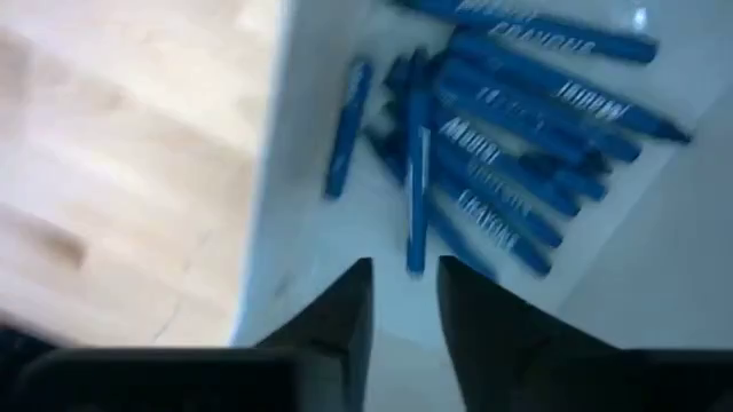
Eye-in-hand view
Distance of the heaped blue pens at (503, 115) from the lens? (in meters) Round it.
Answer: Roughly 0.13 m.
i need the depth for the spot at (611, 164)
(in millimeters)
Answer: Roughly 134 mm.
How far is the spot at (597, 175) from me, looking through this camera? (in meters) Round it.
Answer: Roughly 0.13 m.
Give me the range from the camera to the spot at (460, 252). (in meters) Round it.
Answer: Roughly 0.16 m.
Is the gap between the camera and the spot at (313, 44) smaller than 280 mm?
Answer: Yes.
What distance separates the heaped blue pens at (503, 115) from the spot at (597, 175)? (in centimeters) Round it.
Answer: Roughly 4 cm.
